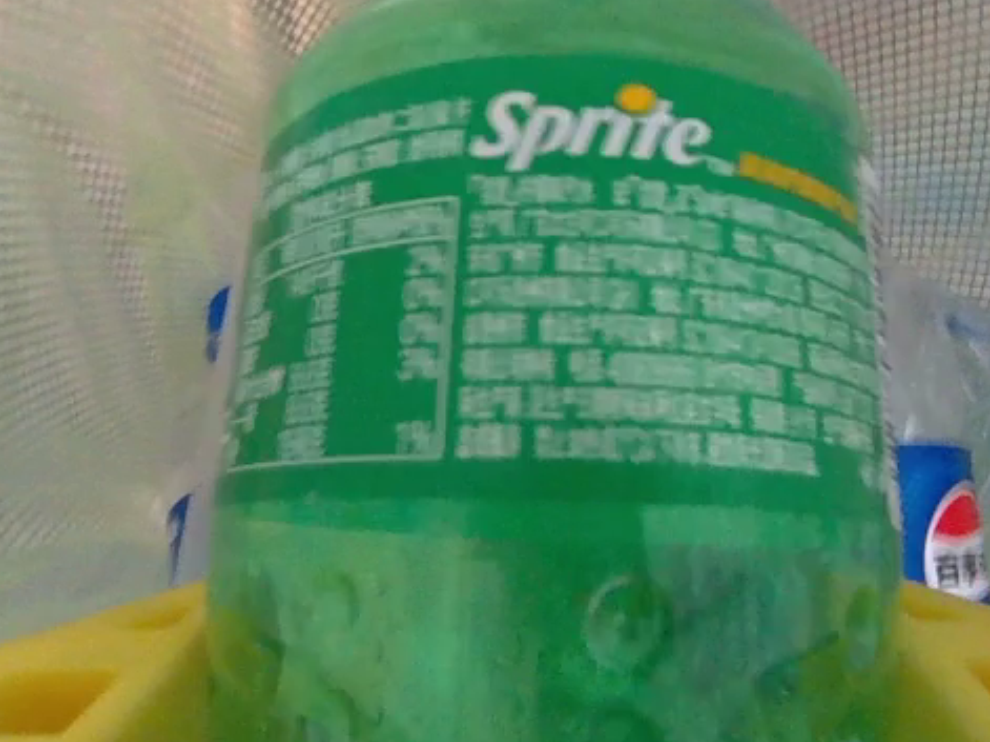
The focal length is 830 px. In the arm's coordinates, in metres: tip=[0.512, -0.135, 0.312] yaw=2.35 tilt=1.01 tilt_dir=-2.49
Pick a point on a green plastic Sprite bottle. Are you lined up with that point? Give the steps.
Green plastic Sprite bottle: at (560, 324)
Going straight down, the gripper lands at: (533, 617)
Error right in the image ≈ -0.006 m, after correcting for the viewing angle (in raw pixels, the point is right of the landing spot)
Error up in the image ≈ 0.013 m
Image right, in the arm's axes = (cos(yaw), sin(yaw)) = (cos(2.35), sin(2.35)) = (-0.703, 0.711)
Image up, in the arm's axes = (-sin(yaw), cos(yaw)) = (-0.711, -0.703)
Move = error right * image right + error up * image up = -0.006 * (-0.703, 0.711) + 0.013 * (-0.711, -0.703) = (-0.005, -0.013) m
Goal = tip + move = (0.512, -0.135) + (-0.005, -0.013) = (0.507, -0.148) m
Distance to move = sqrt((-0.005)^2 + (-0.013)^2) = 0.014 m
Lined up (within 0.02 m)? 0.014 < 0.02, so yes
